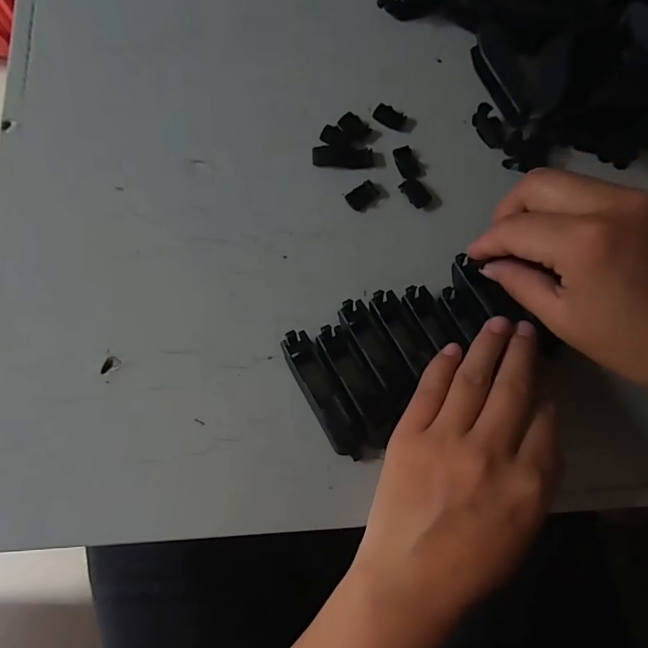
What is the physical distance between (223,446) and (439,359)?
0.125 metres

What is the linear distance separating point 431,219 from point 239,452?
0.181m

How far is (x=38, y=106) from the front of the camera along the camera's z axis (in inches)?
11.15

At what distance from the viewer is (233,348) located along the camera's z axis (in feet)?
0.824

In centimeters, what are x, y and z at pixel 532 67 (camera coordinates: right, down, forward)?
(13.9, -17.1, 29.7)

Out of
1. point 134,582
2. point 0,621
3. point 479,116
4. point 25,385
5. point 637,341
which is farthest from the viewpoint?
point 0,621

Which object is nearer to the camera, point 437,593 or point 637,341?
point 637,341

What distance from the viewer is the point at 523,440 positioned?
7.84 inches

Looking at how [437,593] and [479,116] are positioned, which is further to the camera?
[479,116]

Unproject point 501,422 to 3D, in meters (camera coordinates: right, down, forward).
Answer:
(0.080, 0.044, 0.202)

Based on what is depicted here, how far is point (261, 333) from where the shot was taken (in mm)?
257

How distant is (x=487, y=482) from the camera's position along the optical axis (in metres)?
0.189

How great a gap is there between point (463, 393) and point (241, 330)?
0.124m

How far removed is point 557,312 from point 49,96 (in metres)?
0.329

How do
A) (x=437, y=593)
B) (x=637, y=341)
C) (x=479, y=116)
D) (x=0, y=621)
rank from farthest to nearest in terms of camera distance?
(x=0, y=621), (x=479, y=116), (x=437, y=593), (x=637, y=341)

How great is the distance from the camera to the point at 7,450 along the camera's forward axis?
231 millimetres

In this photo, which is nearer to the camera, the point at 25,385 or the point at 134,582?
the point at 25,385

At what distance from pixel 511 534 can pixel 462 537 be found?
0.80 inches

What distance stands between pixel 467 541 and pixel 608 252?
0.443 ft

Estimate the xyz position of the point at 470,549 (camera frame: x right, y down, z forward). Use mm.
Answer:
(65, 101, 199)

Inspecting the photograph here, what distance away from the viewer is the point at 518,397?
0.684 ft

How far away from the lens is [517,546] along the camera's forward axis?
0.640ft

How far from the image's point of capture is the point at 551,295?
0.680 feet
